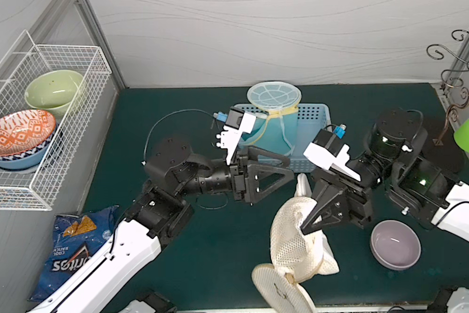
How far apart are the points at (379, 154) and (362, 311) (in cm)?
49.3
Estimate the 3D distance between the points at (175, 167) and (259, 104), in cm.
58.1
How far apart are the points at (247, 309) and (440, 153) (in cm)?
70.1
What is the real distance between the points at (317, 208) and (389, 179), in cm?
13.3
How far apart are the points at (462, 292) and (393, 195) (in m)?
0.304
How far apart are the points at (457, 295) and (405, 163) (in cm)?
35.8
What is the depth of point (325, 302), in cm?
79.0
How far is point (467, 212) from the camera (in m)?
0.468
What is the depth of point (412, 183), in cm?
51.5
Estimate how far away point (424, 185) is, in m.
0.505
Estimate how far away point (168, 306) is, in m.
0.671
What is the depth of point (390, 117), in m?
0.498
